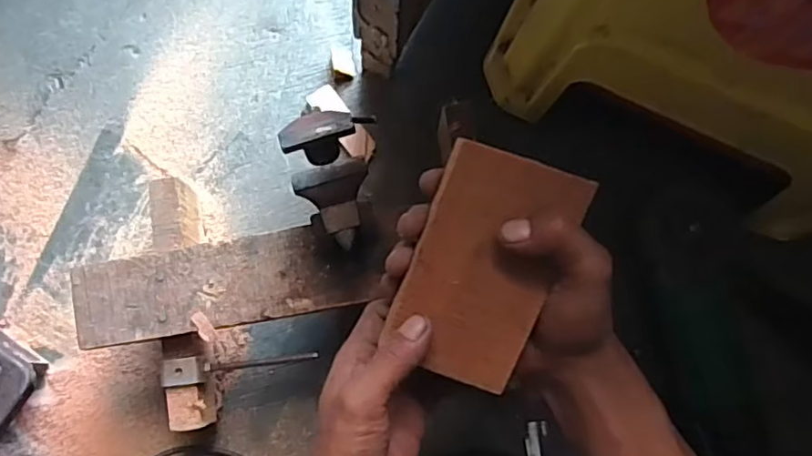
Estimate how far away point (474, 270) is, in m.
0.34
